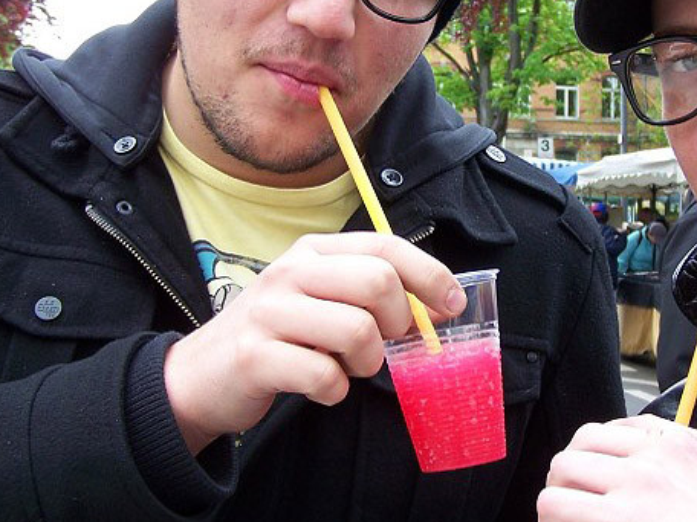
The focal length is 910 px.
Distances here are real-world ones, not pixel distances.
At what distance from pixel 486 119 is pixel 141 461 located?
19761 mm

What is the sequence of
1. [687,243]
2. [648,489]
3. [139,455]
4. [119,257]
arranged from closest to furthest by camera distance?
1. [648,489]
2. [139,455]
3. [119,257]
4. [687,243]

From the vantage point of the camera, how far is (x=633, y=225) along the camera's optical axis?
46.4ft

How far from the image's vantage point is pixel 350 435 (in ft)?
6.02

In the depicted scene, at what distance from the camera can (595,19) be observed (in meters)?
1.70

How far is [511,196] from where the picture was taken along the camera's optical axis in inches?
82.0

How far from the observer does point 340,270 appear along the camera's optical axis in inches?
49.9

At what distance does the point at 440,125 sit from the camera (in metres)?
2.08

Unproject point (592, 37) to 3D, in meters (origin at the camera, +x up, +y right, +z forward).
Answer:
(0.44, 0.48, 1.75)

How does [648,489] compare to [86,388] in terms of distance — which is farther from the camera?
[86,388]

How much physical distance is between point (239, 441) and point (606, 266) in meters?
0.94

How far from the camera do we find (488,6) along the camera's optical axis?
49.4 ft

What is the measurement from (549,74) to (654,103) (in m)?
18.9

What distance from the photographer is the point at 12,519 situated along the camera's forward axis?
1.38m

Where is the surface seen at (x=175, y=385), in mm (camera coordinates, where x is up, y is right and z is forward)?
(-176, -241, 1356)

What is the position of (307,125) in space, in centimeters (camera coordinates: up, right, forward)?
(26, -8, 179)

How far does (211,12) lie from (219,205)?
1.31ft

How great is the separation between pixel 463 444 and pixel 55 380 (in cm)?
63

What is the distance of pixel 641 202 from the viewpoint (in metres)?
19.2

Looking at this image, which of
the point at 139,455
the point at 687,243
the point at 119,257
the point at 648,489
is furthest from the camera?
the point at 687,243

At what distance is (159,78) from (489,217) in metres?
0.77
